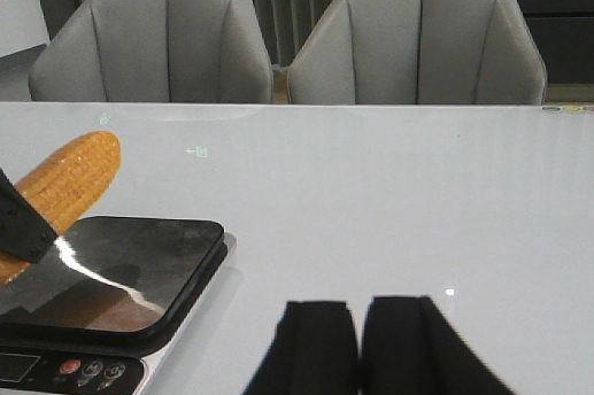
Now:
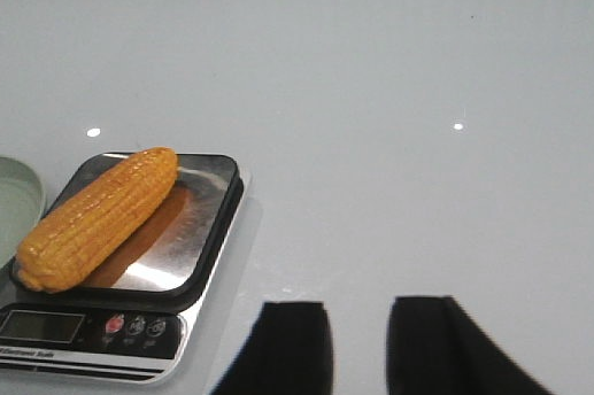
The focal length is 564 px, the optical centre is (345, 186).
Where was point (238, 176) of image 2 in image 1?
[222, 240]
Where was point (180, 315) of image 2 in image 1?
[143, 359]
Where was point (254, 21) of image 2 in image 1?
[255, 132]
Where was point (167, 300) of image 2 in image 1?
[130, 344]
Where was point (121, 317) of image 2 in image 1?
[78, 359]
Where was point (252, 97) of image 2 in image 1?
[245, 188]
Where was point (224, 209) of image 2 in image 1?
[205, 265]
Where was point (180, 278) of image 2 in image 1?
[148, 321]
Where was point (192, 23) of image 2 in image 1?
[197, 132]
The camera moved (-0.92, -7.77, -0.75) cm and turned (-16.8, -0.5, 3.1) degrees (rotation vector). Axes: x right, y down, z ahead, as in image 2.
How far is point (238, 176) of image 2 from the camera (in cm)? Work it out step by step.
Same point in image 1: (222, 240)
Lens distortion: small
Corrected for the turn = (222, 240) rotated by (16.8, 0.5, -3.1) degrees = (224, 80)
Shift in y = 80 - 176 = -96 px
Pixels from centre = 80 - 186 = -106 px
Depth = (focal length × move down - pixels from centre × move ahead) / shift = (564 × (-7.77) - (-106) × (-0.75)) / (-96) = (-4382.28 - 79.5) / (-96) = -4461.78 / (-96) = 46.5 cm
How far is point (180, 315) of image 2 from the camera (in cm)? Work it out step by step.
Same point in image 1: (143, 359)
Lens distortion: small
Corrected for the turn = (143, 359) rotated by (16.8, 0.5, -3.1) degrees = (163, 198)
Shift in y = 198 - 315 = -117 px
Pixels from centre = 198 - 186 = 12 px
Depth = (focal length × move down - pixels from centre × move ahead) / shift = (564 × (-7.77) - 12 × (-0.75)) / (-117) = (-4382.28 - (-9)) / (-117) = -4373.28 / (-117) = 37.4 cm
